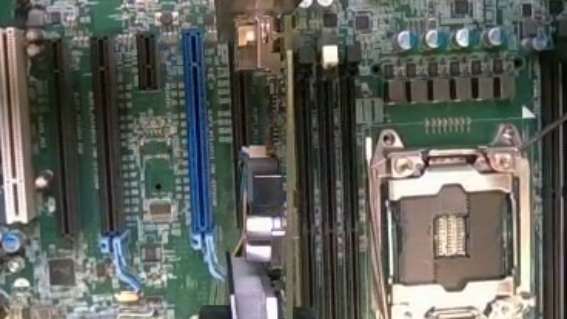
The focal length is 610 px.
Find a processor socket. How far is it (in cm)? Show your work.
Position in the image: (452, 208)
Edge pixels: (372, 238), (530, 231)
Size in the image = √((530 − 372)² + (238 − 231)²) = 158 px
Real size ≈ 7.6 cm
Depth = focal length × real size ÷ size in the image = 610 × 7.6 ÷ 158 = 29.3 cm
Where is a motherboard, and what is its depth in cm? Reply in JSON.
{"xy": [449, 47], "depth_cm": 27.7}
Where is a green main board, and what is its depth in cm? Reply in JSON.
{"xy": [57, 282], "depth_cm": 28.2}
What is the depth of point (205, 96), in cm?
27.6
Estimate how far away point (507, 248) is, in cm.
28.3
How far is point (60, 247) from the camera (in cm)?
28.1
